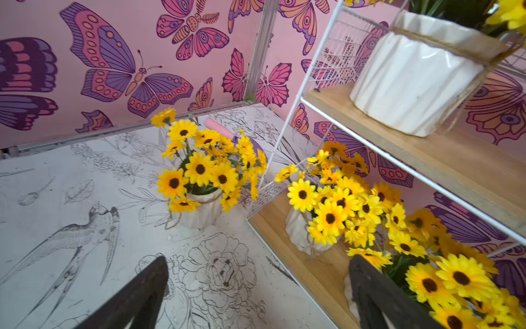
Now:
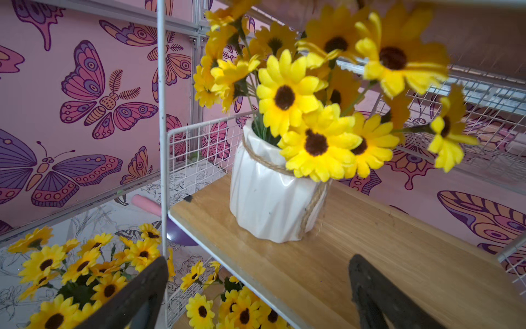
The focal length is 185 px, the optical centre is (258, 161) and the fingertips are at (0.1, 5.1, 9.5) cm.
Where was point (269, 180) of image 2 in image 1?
[432, 61]
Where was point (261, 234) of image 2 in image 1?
[395, 121]
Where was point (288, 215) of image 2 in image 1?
[434, 101]
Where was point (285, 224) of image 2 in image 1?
[425, 112]
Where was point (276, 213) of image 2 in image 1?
[424, 98]
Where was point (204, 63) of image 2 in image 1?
out of view
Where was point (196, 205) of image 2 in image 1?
[325, 96]
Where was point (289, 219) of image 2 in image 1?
[433, 106]
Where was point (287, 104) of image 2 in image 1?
out of view
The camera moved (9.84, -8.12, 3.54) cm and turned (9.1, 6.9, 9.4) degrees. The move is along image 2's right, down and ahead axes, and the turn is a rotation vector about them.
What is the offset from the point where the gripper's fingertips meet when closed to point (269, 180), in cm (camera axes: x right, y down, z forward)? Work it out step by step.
In image 1: (432, 61)
Lens distortion: small
Without the rotation = (432, 61) rotated by (-9.1, -6.9, -9.4) degrees = (371, 82)
Parallax in x = 371 - 269 = 102 px
Pixels from centre = 371 - 258 = 113 px
Depth = (focal length × move right - pixels from centre × move ahead) / parallax = (185 × 9.84 - 113 × 3.54) / 102 = (1820.4 - 400.02) / 102 = 1420.38 / 102 = 13.9 cm
Right of the camera = (x - centre x) × depth / focal length = (269 - 258) × 13.9 / 185 = 0.8 cm
Down from the camera = (y - centre y) × depth / focal length = (180 - 161) × 13.9 / 185 = 1.4 cm
Offset = (right, down, depth) - fingertips = (0.8, 1.4, 13.9) - (0.1, 5.1, 9.5) = (0.7, -3.7, 4.4) cm
Between the fingers? no
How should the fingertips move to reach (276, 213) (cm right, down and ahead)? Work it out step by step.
In image 1: (424, 98)
Lens distortion: small, but non-square pixels can throw off triangulation
Depth by eye ≈ 14.4 cm
Right of the camera ≈ 1.4 cm
Down from the camera ≈ 3.8 cm
Offset = (right, down, depth) - fingertips = (1.4, 3.8, 14.4) - (0.1, 5.1, 9.5) = (1.3, -1.3, 4.9) cm
Between the fingers? no
